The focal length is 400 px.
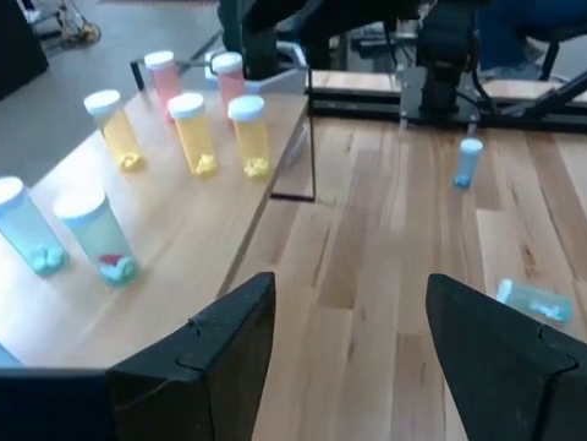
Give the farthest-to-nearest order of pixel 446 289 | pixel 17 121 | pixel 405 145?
pixel 17 121
pixel 405 145
pixel 446 289

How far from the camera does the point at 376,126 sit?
645mm

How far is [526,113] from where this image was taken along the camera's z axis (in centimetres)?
59.1

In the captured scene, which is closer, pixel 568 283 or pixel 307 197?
pixel 568 283

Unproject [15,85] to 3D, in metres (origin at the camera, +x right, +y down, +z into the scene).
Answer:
(-1.950, -0.951, 2.922)

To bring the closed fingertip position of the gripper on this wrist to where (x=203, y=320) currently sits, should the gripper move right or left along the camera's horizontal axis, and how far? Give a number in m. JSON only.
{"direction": "left", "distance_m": 0.035}

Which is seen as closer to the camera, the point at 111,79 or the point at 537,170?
the point at 537,170

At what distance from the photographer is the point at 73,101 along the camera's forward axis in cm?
277.2

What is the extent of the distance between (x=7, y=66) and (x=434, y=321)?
357.3cm

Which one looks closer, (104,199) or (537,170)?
(104,199)

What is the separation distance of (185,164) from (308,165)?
0.856 feet

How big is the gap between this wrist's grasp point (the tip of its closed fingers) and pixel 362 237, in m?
0.36

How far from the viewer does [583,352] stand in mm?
61

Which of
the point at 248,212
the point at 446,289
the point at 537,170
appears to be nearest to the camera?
the point at 446,289

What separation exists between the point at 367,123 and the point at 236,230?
44.0 cm

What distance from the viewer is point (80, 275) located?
0.27 metres

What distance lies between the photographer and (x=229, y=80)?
0.36m

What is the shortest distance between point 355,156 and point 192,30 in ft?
11.83

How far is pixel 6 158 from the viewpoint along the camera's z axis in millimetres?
2294

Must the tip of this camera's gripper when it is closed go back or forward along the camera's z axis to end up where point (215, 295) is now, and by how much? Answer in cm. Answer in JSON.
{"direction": "forward", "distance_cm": 13.4}

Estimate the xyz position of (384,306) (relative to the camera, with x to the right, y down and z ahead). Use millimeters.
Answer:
(92, 87, 394)

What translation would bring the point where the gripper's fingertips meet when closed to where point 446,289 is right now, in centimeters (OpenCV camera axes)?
(1.8, -0.4, -1.7)

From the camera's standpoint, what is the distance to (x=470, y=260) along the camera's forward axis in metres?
0.43

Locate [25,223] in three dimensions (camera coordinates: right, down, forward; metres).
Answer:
(-0.159, 0.002, 0.247)

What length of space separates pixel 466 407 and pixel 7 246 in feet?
1.04

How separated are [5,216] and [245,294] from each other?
213 millimetres

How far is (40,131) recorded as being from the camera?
2.49 m
